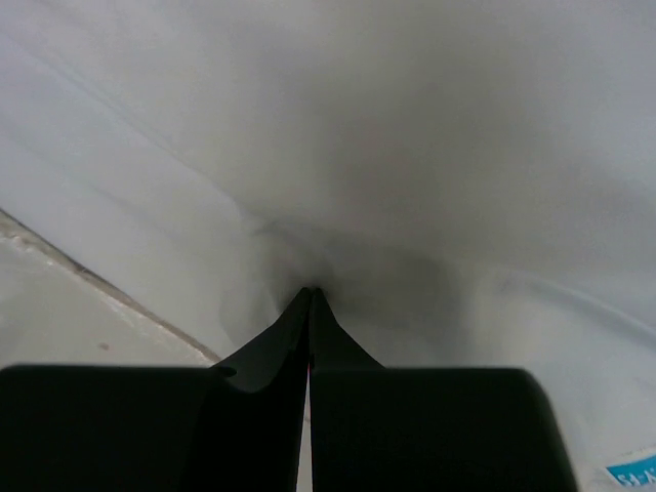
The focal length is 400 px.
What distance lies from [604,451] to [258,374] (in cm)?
16.2

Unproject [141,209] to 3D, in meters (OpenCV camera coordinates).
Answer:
(-0.073, -0.017, 0.156)

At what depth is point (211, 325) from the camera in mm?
186

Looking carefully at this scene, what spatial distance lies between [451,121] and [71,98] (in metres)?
0.124

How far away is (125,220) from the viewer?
0.163m

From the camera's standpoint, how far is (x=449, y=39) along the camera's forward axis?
94 millimetres

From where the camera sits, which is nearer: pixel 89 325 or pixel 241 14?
pixel 241 14

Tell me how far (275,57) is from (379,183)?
0.150ft

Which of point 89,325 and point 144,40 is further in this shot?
point 89,325

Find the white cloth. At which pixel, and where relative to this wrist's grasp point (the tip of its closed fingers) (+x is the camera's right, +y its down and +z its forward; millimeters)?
(410,154), offset (30, -44, -36)

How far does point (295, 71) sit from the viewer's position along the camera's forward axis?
0.356 feet

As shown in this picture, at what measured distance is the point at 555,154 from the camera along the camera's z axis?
102 mm

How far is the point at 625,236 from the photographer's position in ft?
0.356

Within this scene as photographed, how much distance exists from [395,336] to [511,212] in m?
0.066

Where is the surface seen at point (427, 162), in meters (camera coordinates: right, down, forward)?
(0.028, -0.025, 0.113)

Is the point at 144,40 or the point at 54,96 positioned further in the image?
the point at 54,96

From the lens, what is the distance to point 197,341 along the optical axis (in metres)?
0.196

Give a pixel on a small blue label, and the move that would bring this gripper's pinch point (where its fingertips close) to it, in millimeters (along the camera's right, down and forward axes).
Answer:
[630,473], offset (130, 74, 14)

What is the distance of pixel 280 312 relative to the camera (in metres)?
0.167
